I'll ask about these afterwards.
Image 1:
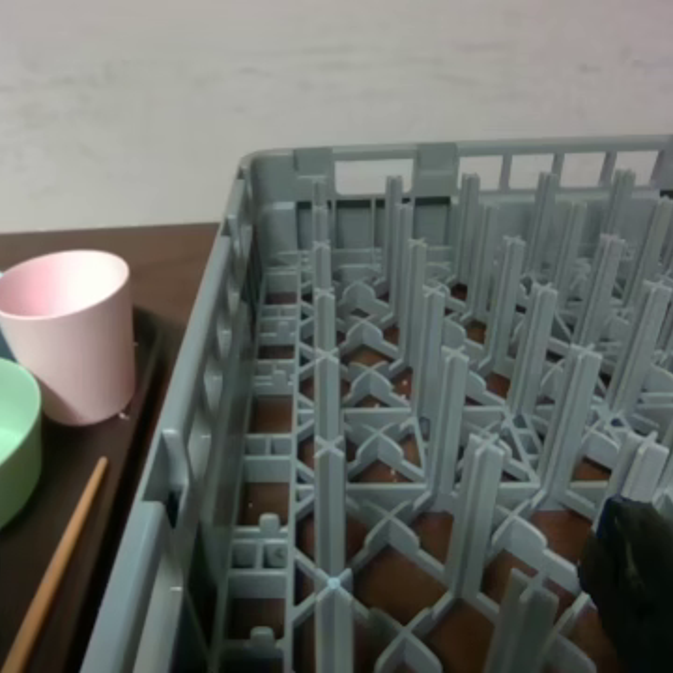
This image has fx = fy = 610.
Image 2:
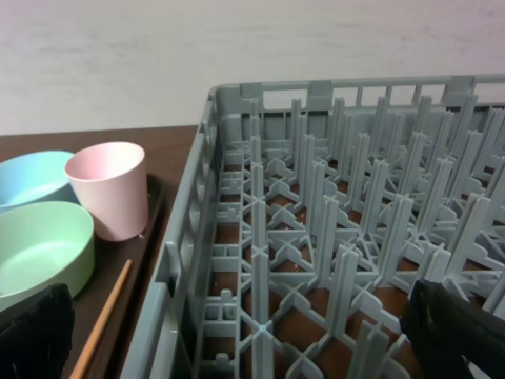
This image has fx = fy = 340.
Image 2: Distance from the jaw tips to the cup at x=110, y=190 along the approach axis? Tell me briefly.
The approach depth from the fingertips to the cup at x=110, y=190 is about 20.7cm.
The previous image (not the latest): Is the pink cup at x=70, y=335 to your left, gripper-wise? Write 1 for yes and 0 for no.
1
